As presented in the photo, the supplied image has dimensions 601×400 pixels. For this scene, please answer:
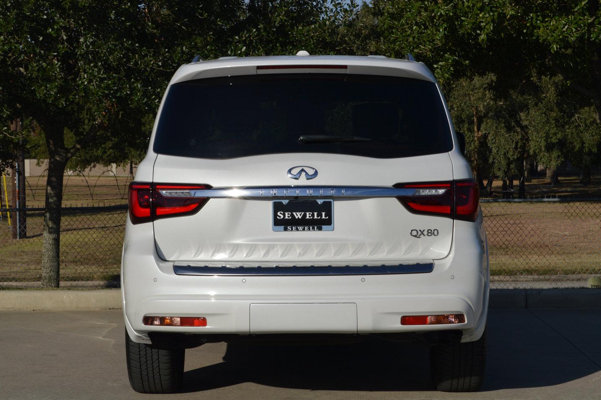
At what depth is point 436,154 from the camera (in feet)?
15.3

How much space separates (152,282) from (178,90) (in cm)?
121

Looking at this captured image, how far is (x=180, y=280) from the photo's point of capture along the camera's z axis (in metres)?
4.48

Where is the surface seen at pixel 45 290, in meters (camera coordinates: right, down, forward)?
(-2.95, 1.04, 9.04)

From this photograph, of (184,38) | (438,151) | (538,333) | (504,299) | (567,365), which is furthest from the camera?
(184,38)

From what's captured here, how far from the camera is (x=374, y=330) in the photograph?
4432 mm

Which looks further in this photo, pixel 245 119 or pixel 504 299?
pixel 504 299

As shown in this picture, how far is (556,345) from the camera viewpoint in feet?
22.8

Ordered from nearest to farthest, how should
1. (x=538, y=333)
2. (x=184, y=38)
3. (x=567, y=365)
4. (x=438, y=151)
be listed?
(x=438, y=151) → (x=567, y=365) → (x=538, y=333) → (x=184, y=38)

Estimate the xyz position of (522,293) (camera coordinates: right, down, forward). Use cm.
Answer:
(248, 104, 880)

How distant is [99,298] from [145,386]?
3.66 m

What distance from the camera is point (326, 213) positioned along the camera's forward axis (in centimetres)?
450

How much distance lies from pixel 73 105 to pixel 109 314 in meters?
3.61

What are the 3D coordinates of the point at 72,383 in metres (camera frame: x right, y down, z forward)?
(-1.67, 1.34, 5.73)

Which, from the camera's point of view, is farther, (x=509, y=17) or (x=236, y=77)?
(x=509, y=17)

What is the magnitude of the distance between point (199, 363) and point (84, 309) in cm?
289

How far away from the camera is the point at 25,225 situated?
2244 cm

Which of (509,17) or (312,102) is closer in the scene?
(312,102)

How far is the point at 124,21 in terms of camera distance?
32.3 ft

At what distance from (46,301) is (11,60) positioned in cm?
325

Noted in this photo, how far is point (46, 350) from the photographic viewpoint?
686 cm

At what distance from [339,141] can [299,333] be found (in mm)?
1139

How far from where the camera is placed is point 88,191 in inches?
2155
